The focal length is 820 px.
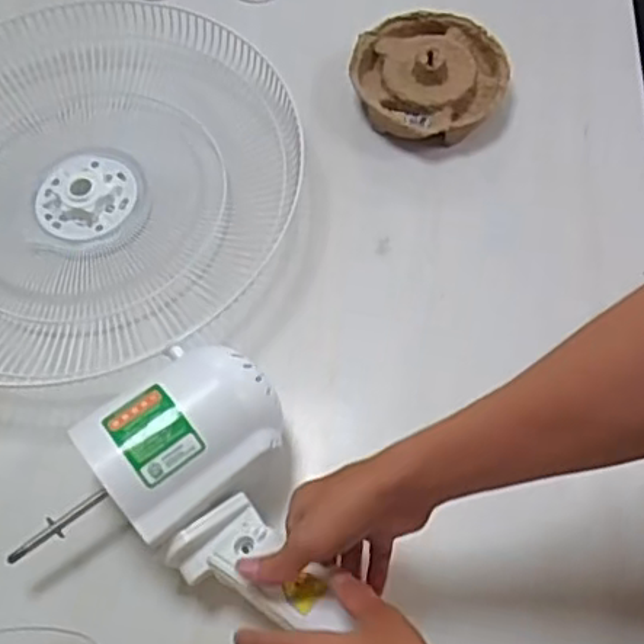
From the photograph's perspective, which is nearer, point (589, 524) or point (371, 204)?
point (589, 524)

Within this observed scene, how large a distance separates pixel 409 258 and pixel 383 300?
0.052m

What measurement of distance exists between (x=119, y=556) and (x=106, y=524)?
0.092ft

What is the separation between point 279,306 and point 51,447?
0.231 m

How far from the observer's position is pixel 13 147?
83.7 centimetres

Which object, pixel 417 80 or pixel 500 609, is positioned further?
pixel 417 80

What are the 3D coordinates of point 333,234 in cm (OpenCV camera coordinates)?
(1.2, -8.4, 77.8)

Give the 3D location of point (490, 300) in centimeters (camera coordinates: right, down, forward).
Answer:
(16.2, -2.1, 77.4)

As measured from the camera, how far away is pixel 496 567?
643 millimetres

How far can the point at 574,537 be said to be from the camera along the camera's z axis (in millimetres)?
645

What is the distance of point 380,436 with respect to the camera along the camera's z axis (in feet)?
2.348

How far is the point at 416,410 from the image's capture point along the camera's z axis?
728 mm

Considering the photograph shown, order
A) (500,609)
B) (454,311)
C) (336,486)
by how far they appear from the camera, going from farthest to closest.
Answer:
(454,311) → (500,609) → (336,486)

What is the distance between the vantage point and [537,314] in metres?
0.768

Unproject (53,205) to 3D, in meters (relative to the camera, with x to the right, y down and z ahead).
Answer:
(-0.261, -0.113, 0.802)

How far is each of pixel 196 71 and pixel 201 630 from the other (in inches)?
21.95

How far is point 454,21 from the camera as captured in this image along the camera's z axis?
0.867 meters

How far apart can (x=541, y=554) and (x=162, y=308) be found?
1.303 ft

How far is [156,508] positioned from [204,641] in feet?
0.402

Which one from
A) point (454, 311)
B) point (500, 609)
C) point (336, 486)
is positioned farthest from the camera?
point (454, 311)

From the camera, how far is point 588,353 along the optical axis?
0.440m

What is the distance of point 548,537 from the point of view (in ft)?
2.119
